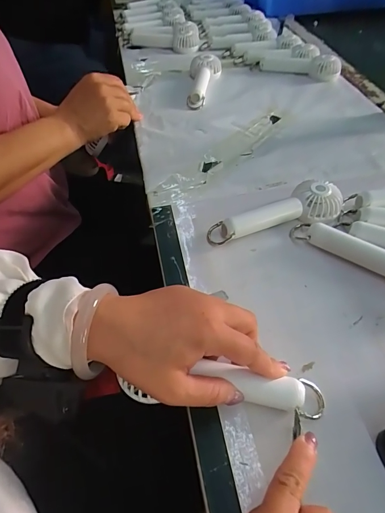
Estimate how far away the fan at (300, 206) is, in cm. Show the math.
Opposite edges: (210, 227), (342, 198)
True size ≈ 15.6 cm
Size in pixels = √((342 - 210)² + (227 - 198)²) = 135 px
Focal length ≈ 360 px
Distance = focal length × true size / size in pixels = 360 × 15.6 / 135 = 41.6 cm
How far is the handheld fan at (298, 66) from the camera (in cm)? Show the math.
Opposite edges: (259, 67), (341, 67)
True size ≈ 15.7 cm
Size in pixels = 341 - 259 = 82 px
Distance = focal length × true size / size in pixels = 360 × 15.7 / 82 = 68.9 cm
